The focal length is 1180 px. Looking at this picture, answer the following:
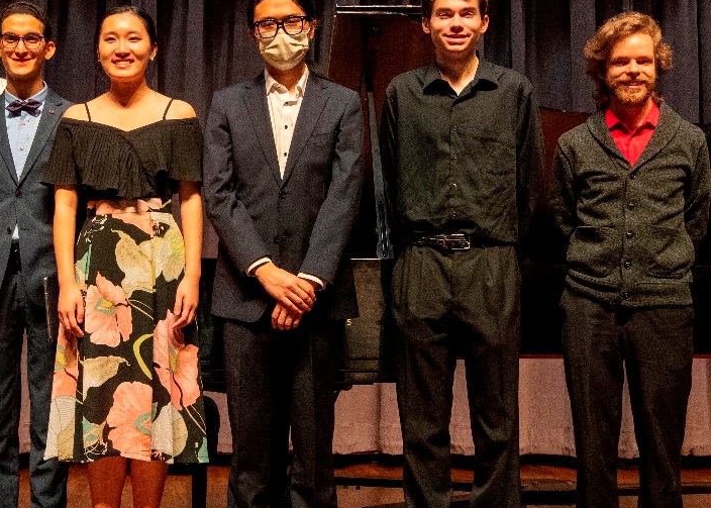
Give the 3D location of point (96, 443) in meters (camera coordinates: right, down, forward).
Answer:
(-0.69, 0.50, 3.14)

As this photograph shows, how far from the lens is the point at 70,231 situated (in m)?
3.18

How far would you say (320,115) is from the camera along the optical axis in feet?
10.5

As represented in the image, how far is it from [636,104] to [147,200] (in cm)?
134

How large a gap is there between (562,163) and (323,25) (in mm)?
3227

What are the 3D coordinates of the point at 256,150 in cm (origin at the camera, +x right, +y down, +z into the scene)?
(-27, -28, 317)

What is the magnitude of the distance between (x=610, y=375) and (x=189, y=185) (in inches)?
48.7

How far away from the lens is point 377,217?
345 centimetres

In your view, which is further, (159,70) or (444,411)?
(159,70)

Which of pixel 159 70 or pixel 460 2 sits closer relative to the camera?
pixel 460 2

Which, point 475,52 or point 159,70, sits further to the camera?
point 159,70

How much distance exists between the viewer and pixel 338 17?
12.6ft

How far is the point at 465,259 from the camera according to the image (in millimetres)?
3155

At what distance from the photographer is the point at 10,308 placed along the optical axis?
11.1 feet

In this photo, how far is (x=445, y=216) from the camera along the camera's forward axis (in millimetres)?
3158

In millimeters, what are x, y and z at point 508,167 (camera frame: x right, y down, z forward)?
(406, -235, 3175)

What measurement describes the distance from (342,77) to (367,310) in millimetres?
919

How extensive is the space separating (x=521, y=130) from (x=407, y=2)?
3.24m

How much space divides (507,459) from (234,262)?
889 millimetres

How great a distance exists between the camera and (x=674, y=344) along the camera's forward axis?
3153 mm

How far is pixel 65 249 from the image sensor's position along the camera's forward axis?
10.4 ft
